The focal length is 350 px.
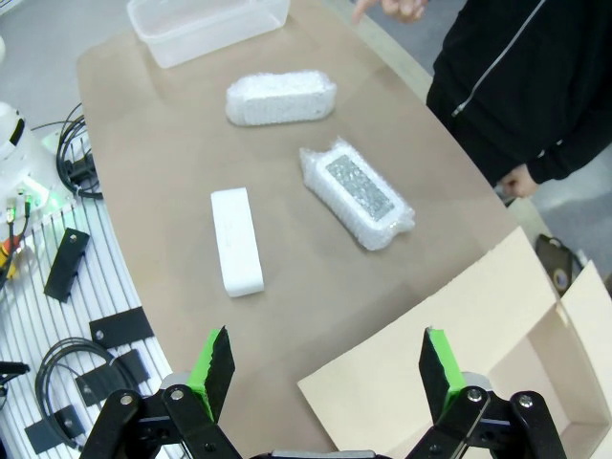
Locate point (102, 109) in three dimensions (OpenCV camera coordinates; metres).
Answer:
(-0.398, -0.253, 0.564)

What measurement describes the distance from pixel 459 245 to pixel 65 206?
2.598ft

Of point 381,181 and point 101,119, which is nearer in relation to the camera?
point 381,181

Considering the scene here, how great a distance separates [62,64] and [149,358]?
2.338m

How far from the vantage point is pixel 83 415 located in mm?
497

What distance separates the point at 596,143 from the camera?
48.4 centimetres

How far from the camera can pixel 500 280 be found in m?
0.371

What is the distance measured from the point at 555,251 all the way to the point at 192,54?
6.191 feet

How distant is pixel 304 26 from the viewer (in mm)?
675

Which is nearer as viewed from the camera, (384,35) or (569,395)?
(569,395)

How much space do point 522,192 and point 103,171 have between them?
33.58 inches

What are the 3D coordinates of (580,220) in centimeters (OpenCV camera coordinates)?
(164.1, -11.0, 160.8)

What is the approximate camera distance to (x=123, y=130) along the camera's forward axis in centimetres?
54.9

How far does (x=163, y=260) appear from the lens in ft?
1.556

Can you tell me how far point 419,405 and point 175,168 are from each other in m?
0.485

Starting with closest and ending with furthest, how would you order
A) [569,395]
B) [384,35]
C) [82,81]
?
[569,395]
[82,81]
[384,35]

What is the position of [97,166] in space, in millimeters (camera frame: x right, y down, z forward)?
(-364, -125, 519)

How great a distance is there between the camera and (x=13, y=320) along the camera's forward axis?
541 millimetres

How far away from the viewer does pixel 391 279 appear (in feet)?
1.607

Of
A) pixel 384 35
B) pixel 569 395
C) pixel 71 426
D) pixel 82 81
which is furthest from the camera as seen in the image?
pixel 384 35

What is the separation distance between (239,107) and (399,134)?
28.0cm

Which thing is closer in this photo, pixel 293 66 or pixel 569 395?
pixel 569 395

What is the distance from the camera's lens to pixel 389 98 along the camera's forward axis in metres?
0.613
